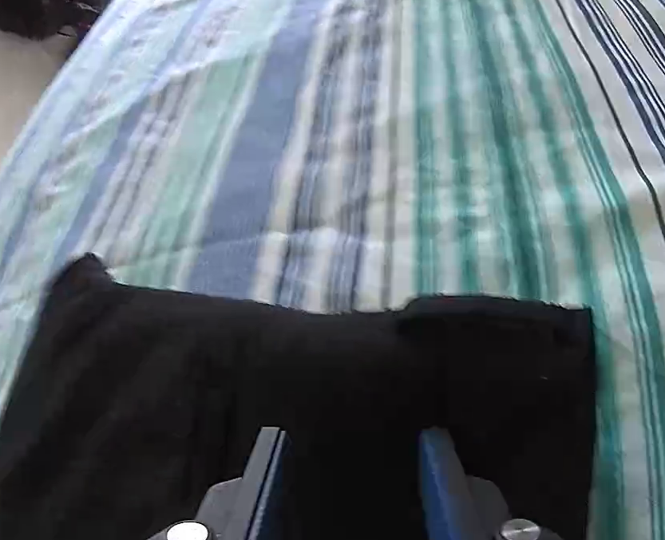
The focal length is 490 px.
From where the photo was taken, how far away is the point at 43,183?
1.733 feet

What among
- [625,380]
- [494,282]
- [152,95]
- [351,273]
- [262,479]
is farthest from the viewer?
[152,95]

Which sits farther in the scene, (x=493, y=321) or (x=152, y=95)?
(x=152, y=95)

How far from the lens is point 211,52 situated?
454mm

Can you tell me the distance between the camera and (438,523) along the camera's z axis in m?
0.080

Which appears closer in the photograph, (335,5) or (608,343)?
(608,343)

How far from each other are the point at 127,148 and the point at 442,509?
0.432m

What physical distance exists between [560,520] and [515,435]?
3.0 centimetres

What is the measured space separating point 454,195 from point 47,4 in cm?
255.1

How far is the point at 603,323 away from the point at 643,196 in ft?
0.202

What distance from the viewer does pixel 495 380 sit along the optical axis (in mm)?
144

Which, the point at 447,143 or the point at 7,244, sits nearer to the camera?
the point at 447,143

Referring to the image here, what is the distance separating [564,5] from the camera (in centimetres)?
26.3

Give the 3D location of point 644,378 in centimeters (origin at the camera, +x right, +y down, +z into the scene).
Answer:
(10.0, 3.3, 13.2)

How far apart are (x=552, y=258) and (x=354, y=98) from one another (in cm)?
17.0

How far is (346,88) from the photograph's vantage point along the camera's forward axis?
30.2 centimetres

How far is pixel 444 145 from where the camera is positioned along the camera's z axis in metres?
0.234

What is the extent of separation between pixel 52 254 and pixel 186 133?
165 mm

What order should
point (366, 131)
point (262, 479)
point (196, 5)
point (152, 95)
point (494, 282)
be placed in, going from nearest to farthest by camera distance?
point (262, 479) → point (494, 282) → point (366, 131) → point (152, 95) → point (196, 5)

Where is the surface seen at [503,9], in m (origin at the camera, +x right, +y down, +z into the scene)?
(0.112, -0.180, 0.285)

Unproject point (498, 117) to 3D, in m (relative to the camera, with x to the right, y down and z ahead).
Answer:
(0.082, -0.078, 0.229)

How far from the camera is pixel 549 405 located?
0.448 feet

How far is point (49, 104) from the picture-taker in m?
0.777
